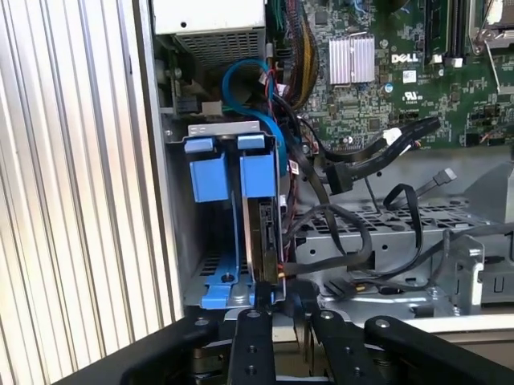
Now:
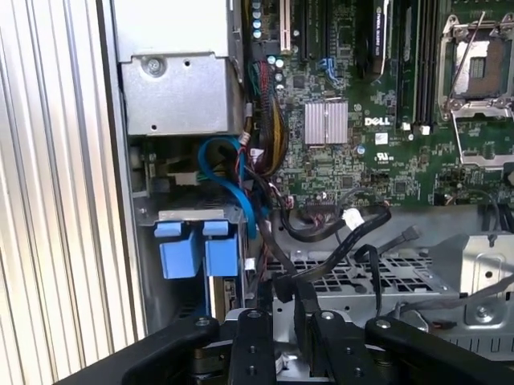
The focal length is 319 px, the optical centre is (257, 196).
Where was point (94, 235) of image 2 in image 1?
[108, 195]
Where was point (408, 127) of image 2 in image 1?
[439, 59]
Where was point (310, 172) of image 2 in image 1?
[335, 115]
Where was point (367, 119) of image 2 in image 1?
[394, 56]
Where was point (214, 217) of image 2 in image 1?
[248, 130]
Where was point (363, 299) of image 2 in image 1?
[402, 237]
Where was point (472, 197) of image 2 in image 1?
[507, 137]
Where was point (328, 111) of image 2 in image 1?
[353, 48]
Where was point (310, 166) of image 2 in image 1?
[335, 108]
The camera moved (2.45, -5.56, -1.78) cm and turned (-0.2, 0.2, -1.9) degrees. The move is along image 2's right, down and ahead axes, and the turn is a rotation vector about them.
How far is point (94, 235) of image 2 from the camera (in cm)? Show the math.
Same point in image 1: (108, 195)
Lens distortion: small
Without the rotation = (108, 195) rotated by (0.2, -0.2, 1.9) degrees = (107, 189)
Disparity in y = 189 - 235 = -46 px
Pixels from centre = 189 - 196 = -7 px
Depth = (focal length · move down - pixels from centre · move ahead) / disparity = (319 · (-5.56) - (-7) · (-1.78)) / (-46) = (-1773.64 - 12.46) / (-46) = -1786.1 / (-46) = 38.8 cm
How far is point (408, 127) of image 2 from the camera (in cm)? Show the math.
Same point in image 1: (439, 59)
Lens distortion: small
Without the rotation = (439, 59) rotated by (0.2, -0.2, 1.9) degrees = (442, 64)
Disparity in y = 64 - 127 = -63 px
Pixels from centre = 64 - 196 = -132 px
Depth = (focal length · move down - pixels from centre · move ahead) / disparity = (319 · (-5.56) - (-132) · (-1.78)) / (-63) = (-1773.64 - 234.96) / (-63) = -2008.6 / (-63) = 31.9 cm
